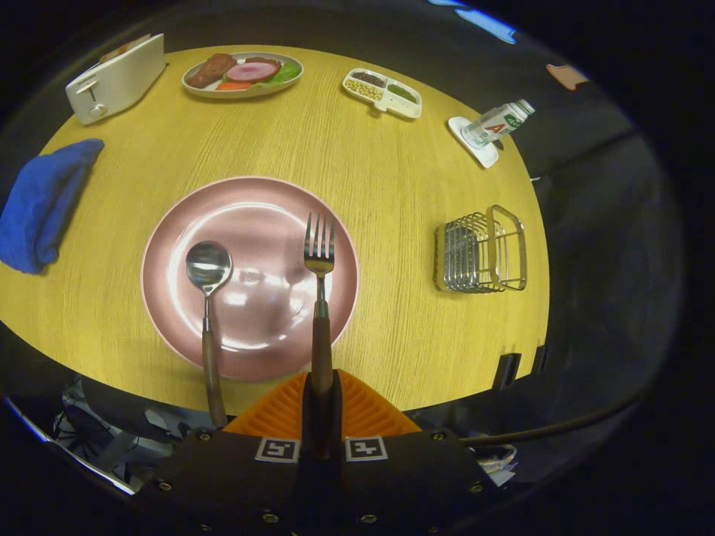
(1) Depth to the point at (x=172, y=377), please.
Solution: 6.8 inches.
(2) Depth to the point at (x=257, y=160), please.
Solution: 10.1 inches.
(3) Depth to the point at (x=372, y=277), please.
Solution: 11.3 inches.
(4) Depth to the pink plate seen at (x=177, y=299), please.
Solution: 7.4 inches.
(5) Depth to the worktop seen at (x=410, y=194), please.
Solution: 13.3 inches.
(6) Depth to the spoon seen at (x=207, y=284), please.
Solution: 7.7 inches.
